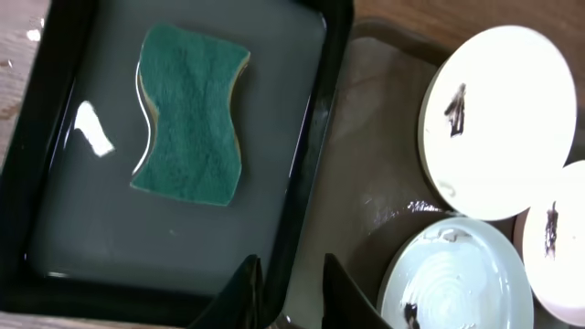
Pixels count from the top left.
1. Left or right: in which direction does the green sponge at pixel x=194, y=63 need to move to be horizontally centred, with the camera kept still?
right
2. To bring the green sponge at pixel x=194, y=63 to the black tray at pixel x=37, y=291, is the motion to the right or to the left in the image?
left
3. Which direction in the image, down or up, should the black tray at pixel x=37, y=291 be moved toward the green sponge at pixel x=194, y=63?
up
4. Picture the gripper moving 90 millimeters forward the way it points: would its fingertips end up past the black tray at pixel x=37, y=291?
yep
